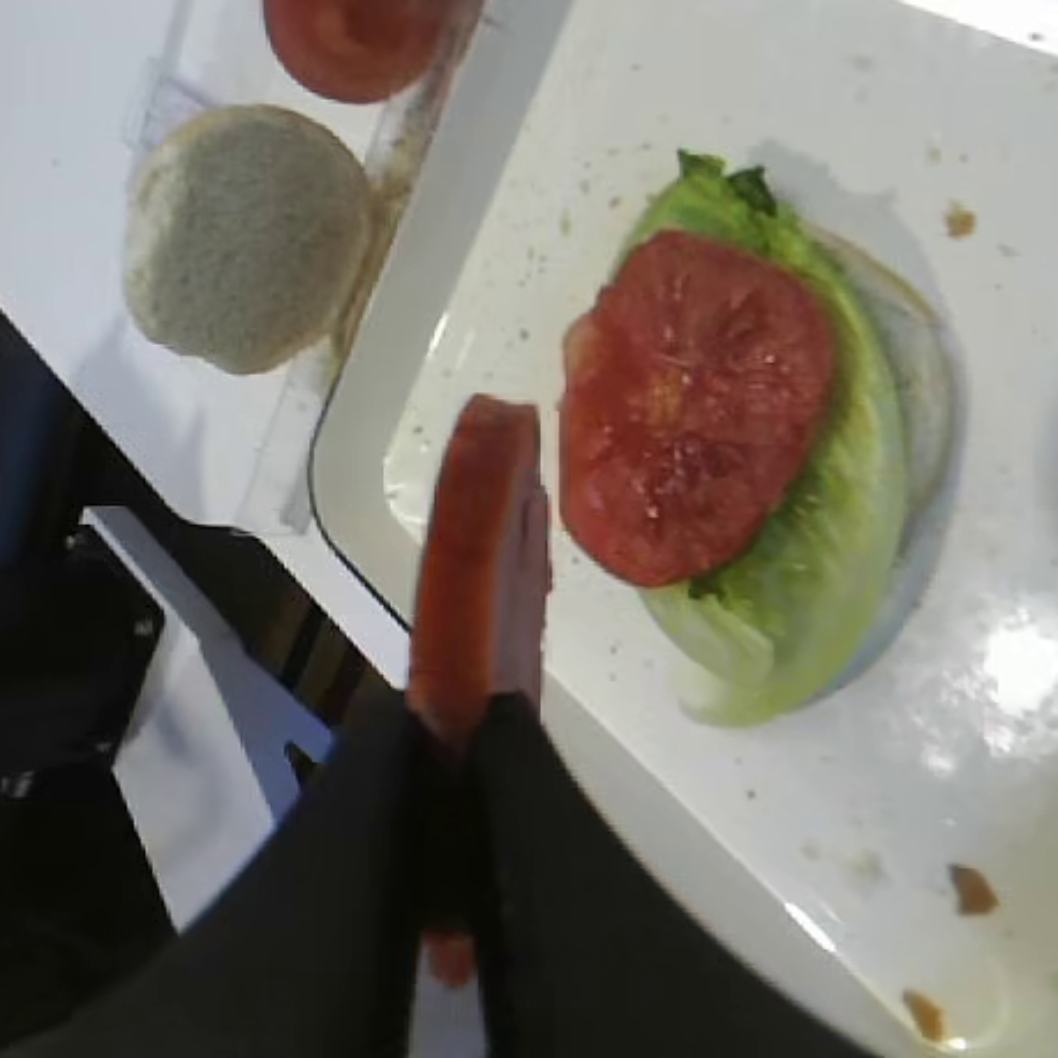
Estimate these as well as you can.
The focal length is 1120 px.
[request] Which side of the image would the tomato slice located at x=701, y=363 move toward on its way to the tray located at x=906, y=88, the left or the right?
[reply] Right
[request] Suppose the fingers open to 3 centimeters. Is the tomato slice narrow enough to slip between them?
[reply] No
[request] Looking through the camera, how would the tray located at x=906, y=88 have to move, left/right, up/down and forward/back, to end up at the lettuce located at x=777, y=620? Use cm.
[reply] Left: 2.9 centimeters, then down: 12.0 centimeters, then forward: 0.0 centimeters
